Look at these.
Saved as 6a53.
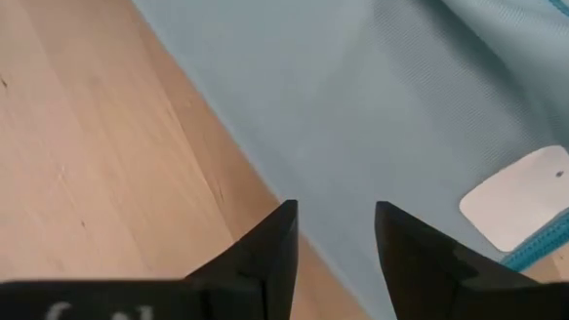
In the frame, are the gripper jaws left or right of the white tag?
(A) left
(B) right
(A)
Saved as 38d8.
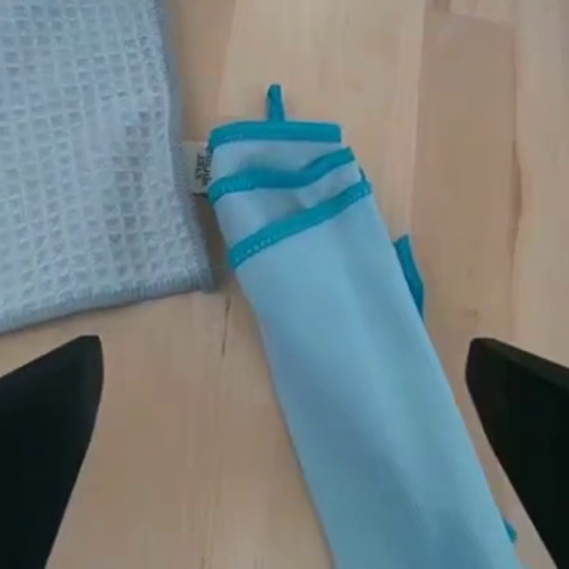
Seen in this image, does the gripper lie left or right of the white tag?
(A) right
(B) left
(A)
